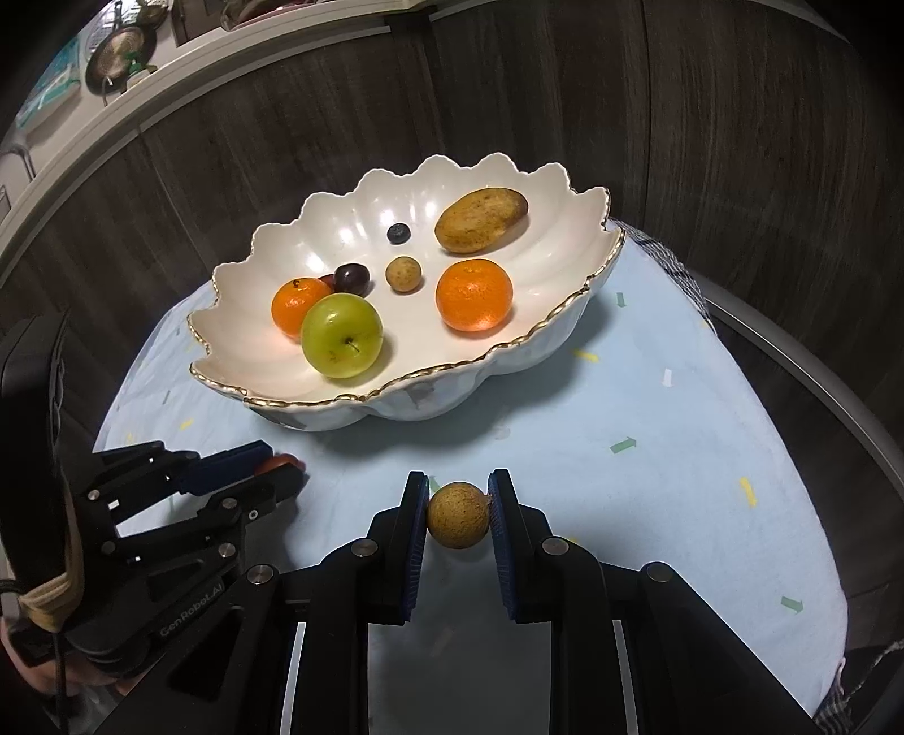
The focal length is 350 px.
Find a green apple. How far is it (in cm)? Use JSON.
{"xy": [340, 330], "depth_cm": 17.5}
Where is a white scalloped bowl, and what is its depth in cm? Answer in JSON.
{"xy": [563, 254], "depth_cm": 21.6}
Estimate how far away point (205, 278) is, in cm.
41.1
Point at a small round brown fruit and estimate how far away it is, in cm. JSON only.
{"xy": [403, 274], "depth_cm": 23.3}
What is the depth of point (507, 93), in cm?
32.8
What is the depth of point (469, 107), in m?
0.398
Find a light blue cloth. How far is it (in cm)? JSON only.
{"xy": [670, 498], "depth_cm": 12.9}
